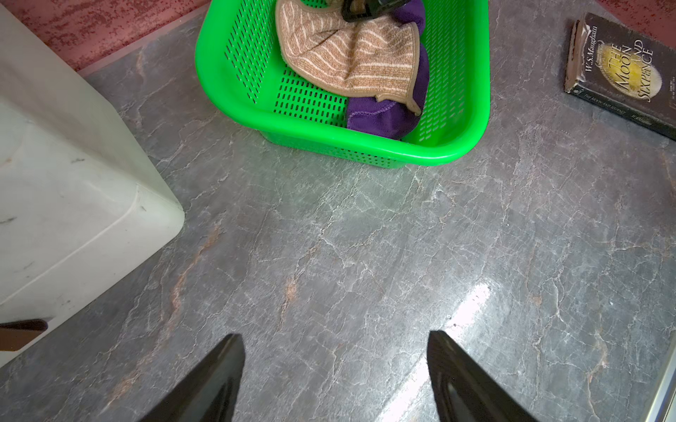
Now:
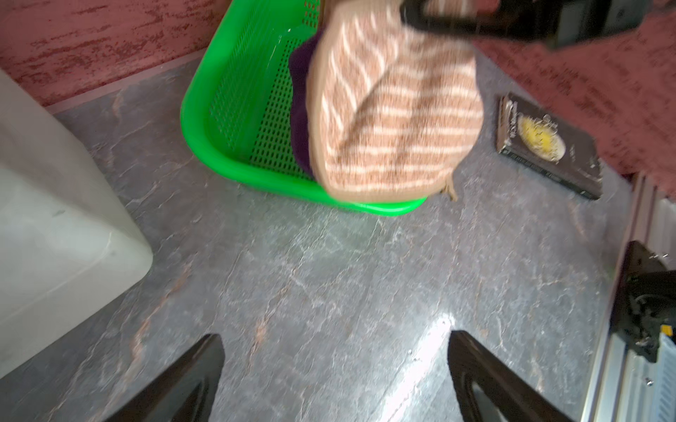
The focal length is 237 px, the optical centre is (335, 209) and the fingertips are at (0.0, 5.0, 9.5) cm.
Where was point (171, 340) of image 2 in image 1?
[207, 294]
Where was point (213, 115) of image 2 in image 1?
[230, 61]
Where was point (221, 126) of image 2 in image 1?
[240, 76]
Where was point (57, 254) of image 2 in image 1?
[85, 204]
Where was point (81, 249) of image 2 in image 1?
[109, 201]
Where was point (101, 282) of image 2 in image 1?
[136, 236]
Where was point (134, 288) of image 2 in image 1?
[169, 245]
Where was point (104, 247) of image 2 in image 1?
[132, 200]
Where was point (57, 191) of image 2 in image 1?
[77, 140]
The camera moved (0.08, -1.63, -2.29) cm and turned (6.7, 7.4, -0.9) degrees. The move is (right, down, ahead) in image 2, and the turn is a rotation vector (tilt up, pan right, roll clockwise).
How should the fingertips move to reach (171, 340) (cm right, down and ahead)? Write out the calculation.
Same point in image 1: (207, 294)
Lens distortion: small
Corrected for the turn = (207, 294) rotated by (-6.7, -7.4, 0.9) degrees = (154, 333)
Shift in x = 154 − 171 = -17 px
Pixels from centre = 154 − 335 = -181 px
Depth = (focal length × move right − pixels from centre × move ahead) ÷ shift = (237 × 0.08 − (-181) × (-2.29)) ÷ (-17) = (18.96 − 414.49) ÷ (-17) = -395.53 ÷ (-17) = 23.3 cm
Right of the camera ≈ -16.2 cm
Down from the camera ≈ 12.2 cm
From the fingertips = (right, down, depth) − fingertips = (-16.2, 12.2, 23.3) − (0.0, 5.0, 9.5) = (-16.2, 7.2, 13.8) cm
Between the fingers? no
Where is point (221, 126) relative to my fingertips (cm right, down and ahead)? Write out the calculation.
Same point in image 1: (240, 76)
Lens distortion: small, but non-square pixels can throw off triangulation
Depth by eye ≈ 27.2 cm
Right of the camera ≈ -13.2 cm
Down from the camera ≈ -9.0 cm
From the fingertips = (right, down, depth) − fingertips = (-13.2, -9.0, 27.2) − (0.0, 5.0, 9.5) = (-13.2, -14.0, 17.7) cm
Between the fingers? no
